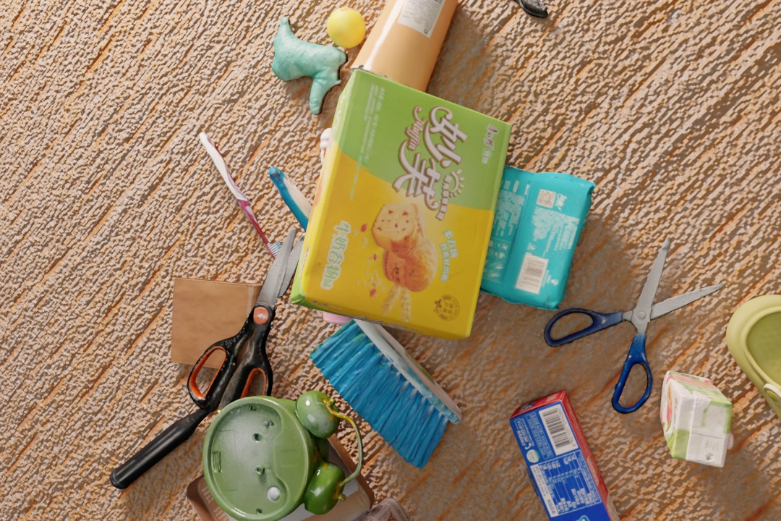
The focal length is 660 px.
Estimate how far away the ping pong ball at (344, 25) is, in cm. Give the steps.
Edge pixels: (346, 6), (346, 48)
Real size across the line of sight ≈ 4.4 cm
Size in pixels = 48 − 6 = 42 px
Distance = focal length × real size / size in pixels = 660 × 4.4 / 42 = 69.1 cm
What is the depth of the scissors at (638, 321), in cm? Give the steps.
Edge pixels: (722, 285), (612, 400)
Real size across the line of sight ≈ 15.0 cm
Size in pixels = √((722 − 612)² + (400 − 285)²) = 159 px
Distance = focal length × real size / size in pixels = 660 × 15.0 / 159 = 62.3 cm
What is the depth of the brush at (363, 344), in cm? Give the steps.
Edge pixels: (268, 169), (450, 422)
Real size across the line of sight ≈ 30.4 cm
Size in pixels = √((450 − 268)² + (422 − 169)²) = 312 px
Distance = focal length × real size / size in pixels = 660 × 30.4 / 312 = 64.3 cm
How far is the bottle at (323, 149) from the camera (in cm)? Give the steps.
Edge pixels: (321, 134), (339, 324)
Real size across the line of sight ≈ 19.7 cm
Size in pixels = √((339 − 321)² + (324 − 134)²) = 191 px
Distance = focal length × real size / size in pixels = 660 × 19.7 / 191 = 68.1 cm
